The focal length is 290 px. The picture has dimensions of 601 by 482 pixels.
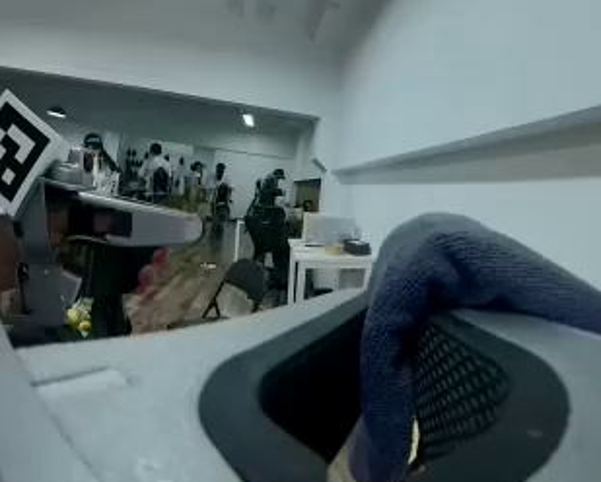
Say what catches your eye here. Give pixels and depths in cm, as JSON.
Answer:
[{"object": "cloth", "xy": [459, 276], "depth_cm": 7.8}]

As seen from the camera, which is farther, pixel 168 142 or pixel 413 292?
pixel 168 142

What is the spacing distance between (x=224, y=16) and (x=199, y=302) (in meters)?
3.232

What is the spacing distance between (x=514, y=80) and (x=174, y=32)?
3.745 metres

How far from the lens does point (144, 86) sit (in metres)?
3.108

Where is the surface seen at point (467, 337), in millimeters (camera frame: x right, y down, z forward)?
(40, 27, 69)

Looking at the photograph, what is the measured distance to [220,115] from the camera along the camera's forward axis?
4573 millimetres

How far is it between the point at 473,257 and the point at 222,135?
505.7cm

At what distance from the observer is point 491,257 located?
0.075m

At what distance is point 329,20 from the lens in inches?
101.62

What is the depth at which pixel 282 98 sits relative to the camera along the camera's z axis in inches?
127.28

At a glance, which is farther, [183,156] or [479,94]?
[183,156]

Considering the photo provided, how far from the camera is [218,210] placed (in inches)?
192.81

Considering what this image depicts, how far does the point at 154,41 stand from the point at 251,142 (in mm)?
2164

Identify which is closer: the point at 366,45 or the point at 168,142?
the point at 366,45

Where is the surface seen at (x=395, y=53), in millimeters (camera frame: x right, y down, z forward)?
(572, -1210, 1570)

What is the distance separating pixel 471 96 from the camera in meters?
0.862

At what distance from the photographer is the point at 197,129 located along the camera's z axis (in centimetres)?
461.8
